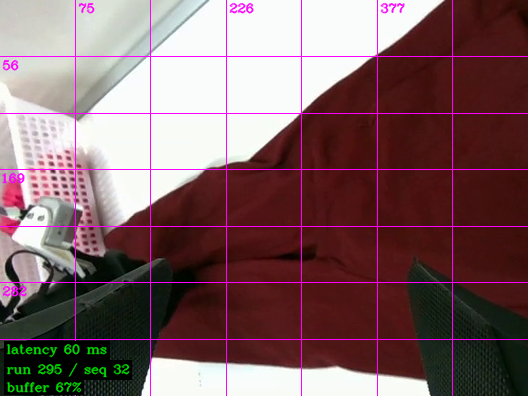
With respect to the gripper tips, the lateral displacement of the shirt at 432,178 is 9.4 cm right.
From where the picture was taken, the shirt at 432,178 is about 28.9 cm away.
